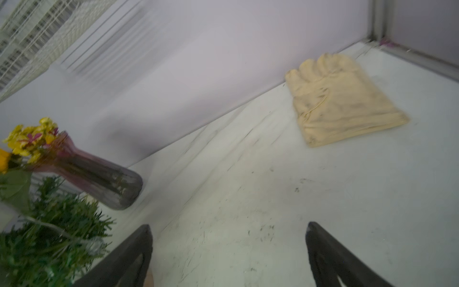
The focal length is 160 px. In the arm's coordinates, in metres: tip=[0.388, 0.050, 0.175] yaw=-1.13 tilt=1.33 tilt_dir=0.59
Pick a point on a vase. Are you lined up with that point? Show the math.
Vase: pixel (112, 183)
Where the gripper would land if lowered straight down: (295, 280)
Offset right in the image ≈ -0.381 m
Offset up in the image ≈ 0.192 m
Image right, in the arm's axes = (cos(yaw), sin(yaw)) = (cos(-1.13), sin(-1.13)) = (0.427, -0.904)
Image up, in the arm's axes = (-sin(yaw), cos(yaw)) = (0.904, 0.427)
Move = offset right × image right + offset up × image up = -0.381 × (0.427, -0.904) + 0.192 × (0.904, 0.427) = (0.011, 0.426) m
Goal = tip + move = (0.388, 0.050) + (0.011, 0.426) = (0.399, 0.476) m
Length of the move = √(0.011² + 0.426²) = 0.426 m
Lined up (within 0.02 m)? 0.426 ≥ 0.02, so no
